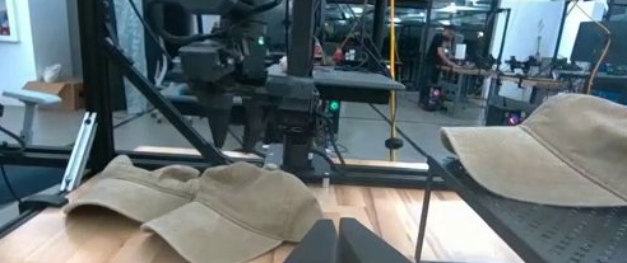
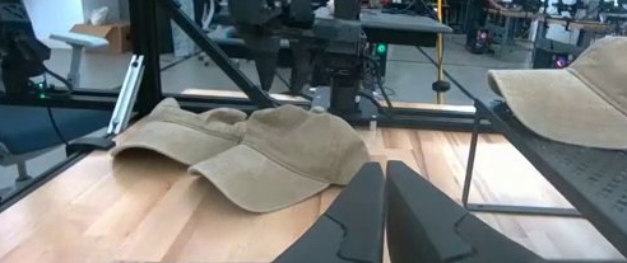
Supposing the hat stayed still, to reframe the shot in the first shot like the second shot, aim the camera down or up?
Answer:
Down.
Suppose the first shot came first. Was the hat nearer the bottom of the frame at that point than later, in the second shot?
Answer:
Yes.
